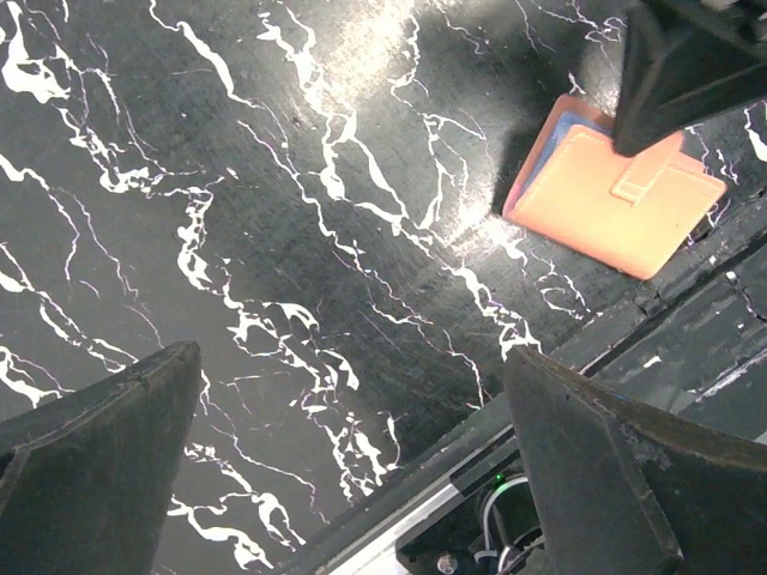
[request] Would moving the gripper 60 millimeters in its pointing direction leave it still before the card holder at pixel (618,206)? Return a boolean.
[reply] true
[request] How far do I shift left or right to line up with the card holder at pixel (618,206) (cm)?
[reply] right by 15 centimeters
